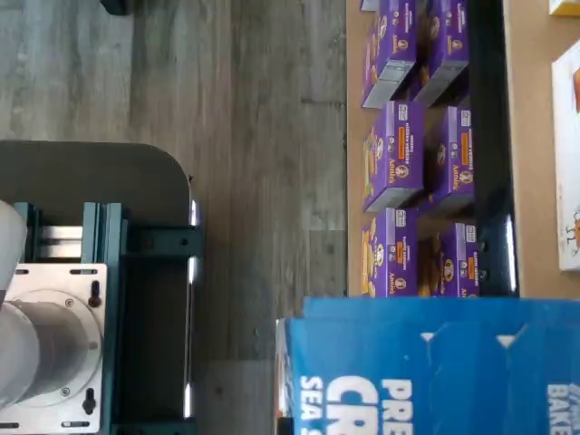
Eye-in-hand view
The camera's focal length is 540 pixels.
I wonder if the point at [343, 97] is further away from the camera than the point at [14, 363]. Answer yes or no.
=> Yes.
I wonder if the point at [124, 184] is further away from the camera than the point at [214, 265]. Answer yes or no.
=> No.
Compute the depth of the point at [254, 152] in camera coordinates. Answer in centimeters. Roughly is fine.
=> Around 109 centimeters.
